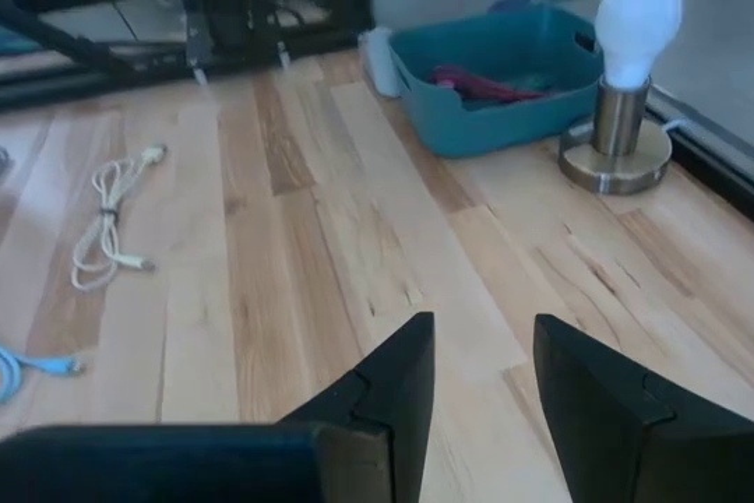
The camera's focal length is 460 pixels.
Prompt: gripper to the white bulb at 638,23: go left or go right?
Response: right

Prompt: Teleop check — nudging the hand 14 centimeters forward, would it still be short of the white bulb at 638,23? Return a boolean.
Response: true

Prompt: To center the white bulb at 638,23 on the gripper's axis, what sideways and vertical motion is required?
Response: 12.5 centimeters right; 9.5 centimeters up

